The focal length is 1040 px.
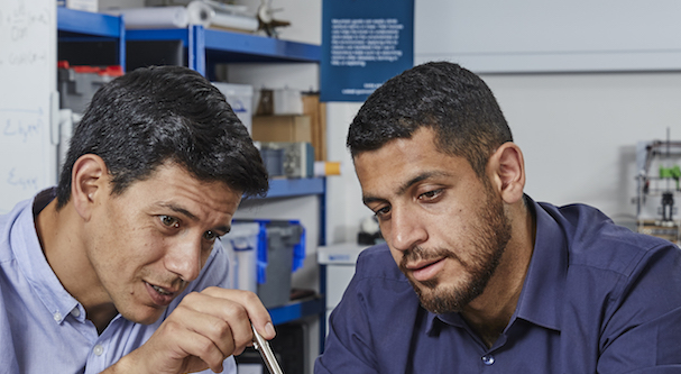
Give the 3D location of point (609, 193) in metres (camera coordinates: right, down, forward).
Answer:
(1.40, 0.04, 5.45)

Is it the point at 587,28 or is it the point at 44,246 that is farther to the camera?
the point at 587,28

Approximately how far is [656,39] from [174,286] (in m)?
4.26

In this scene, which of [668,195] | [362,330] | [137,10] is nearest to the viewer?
[362,330]

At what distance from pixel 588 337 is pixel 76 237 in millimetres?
740

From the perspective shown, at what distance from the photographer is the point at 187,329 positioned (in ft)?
3.65

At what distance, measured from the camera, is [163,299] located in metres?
1.43

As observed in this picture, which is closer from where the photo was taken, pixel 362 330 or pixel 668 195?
pixel 362 330

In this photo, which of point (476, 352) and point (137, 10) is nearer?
point (476, 352)

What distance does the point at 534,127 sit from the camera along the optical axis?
5.55m

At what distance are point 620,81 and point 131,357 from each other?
463 centimetres

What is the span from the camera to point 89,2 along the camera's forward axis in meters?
3.83

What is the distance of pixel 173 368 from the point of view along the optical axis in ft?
3.73

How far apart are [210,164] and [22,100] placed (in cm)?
199

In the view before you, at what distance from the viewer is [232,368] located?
1.52 m

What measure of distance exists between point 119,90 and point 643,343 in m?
0.79

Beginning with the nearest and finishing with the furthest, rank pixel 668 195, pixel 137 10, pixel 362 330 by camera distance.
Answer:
pixel 362 330
pixel 137 10
pixel 668 195

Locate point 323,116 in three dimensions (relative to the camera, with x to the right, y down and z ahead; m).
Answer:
(-0.08, -0.35, 5.13)

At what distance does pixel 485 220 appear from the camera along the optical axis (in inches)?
58.6

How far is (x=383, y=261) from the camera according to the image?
1.69 m

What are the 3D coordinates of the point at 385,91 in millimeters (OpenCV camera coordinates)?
(64, -136, 1490)

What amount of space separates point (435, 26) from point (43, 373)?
168 inches

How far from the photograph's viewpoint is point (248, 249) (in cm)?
418
